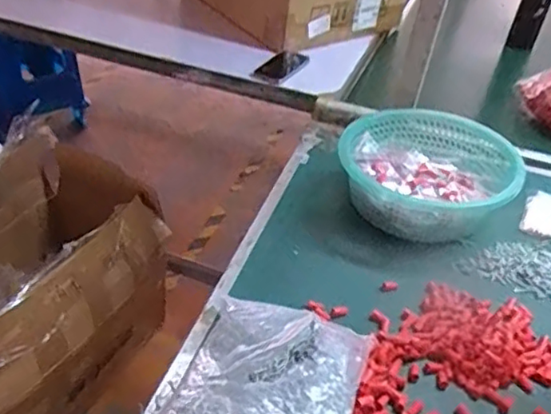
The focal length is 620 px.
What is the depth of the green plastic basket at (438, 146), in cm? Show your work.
Edges: (344, 172), (526, 172)
Actual size ≈ 30.1 cm
Size in the image = 526 - 344 = 182 px
Depth = focal length · actual size / size in the image = 620 · 30.1 / 182 = 102.5 cm
